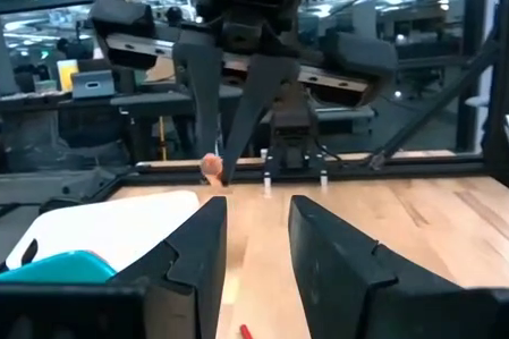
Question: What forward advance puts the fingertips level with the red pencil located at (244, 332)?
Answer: about 16.7 centimeters

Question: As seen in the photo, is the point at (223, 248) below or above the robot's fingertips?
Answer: below

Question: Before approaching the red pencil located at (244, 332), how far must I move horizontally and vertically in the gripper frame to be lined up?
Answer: right by 0.6 centimeters, down by 22.3 centimeters

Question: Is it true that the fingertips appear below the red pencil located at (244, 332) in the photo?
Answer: no

